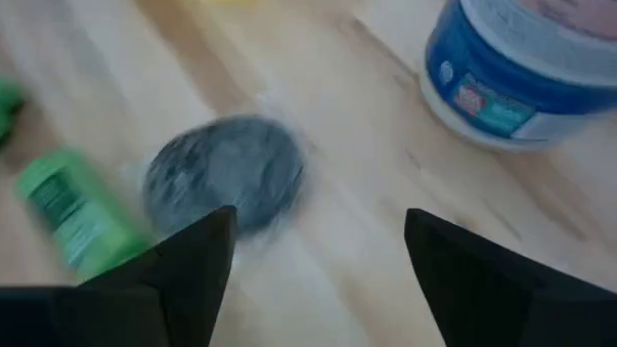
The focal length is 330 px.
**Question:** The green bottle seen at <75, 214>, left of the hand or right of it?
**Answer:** Left

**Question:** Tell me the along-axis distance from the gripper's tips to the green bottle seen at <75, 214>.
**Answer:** 5.8 cm

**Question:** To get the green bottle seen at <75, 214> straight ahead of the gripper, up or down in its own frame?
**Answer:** Down

